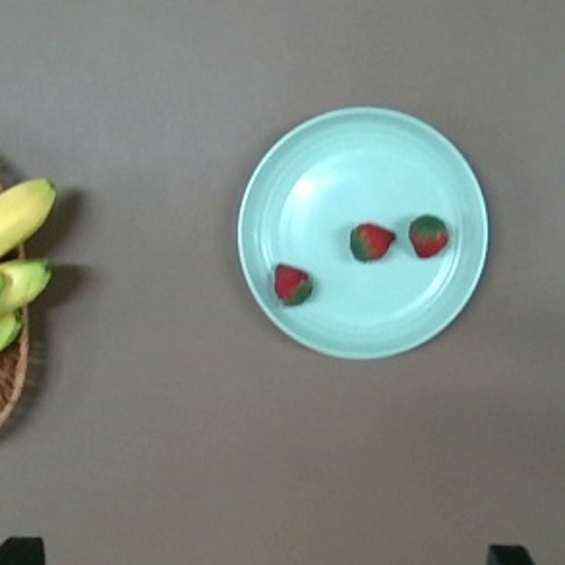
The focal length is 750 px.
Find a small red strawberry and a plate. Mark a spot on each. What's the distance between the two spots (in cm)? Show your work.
Small red strawberry: at (430, 237), depth ≈ 59.4 cm
Plate: at (349, 169), depth ≈ 61.5 cm
Difference across the image ≈ 8.5 cm
Depth difference = 61.5 - 59.4 = 2.1 cm
Straight-line distance = √(difference across the image² + depth difference²) = √(8.5² + 2.1²) = 8.8 cm
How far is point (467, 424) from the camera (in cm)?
64.1
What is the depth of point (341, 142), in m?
0.609
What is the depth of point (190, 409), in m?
0.651
